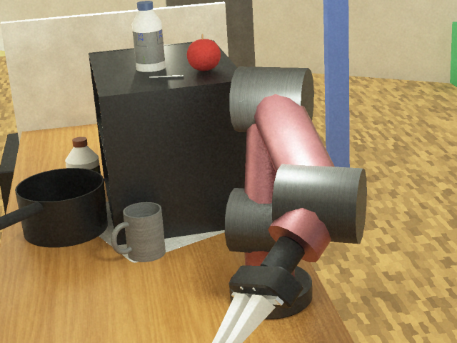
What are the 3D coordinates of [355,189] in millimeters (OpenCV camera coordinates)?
(164, 22, 1099)

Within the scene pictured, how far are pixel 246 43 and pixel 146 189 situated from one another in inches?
72.60

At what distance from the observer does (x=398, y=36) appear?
480.1cm

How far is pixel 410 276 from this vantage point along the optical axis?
2794 millimetres

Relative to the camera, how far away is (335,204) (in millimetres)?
1100

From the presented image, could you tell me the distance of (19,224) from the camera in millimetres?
1724

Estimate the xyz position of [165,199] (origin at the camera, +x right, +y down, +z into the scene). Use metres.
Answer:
(-0.118, 0.051, 1.597)

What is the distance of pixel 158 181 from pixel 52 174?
0.273 m

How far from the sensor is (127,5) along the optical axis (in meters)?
5.537

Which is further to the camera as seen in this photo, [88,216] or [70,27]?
[70,27]

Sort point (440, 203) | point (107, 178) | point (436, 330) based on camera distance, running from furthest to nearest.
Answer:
point (440, 203) → point (436, 330) → point (107, 178)

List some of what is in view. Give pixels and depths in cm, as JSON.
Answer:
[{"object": "bottle", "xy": [148, 38], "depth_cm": 161.6}, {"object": "mug", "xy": [141, 232], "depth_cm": 152.0}]

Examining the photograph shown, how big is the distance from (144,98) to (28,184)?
1.130 ft

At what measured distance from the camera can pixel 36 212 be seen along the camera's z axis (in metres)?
1.566

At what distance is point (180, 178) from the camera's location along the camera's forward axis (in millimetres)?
1588

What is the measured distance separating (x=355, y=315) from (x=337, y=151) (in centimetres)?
84.0

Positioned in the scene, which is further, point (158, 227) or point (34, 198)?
point (34, 198)

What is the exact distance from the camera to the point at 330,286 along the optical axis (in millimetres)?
2769
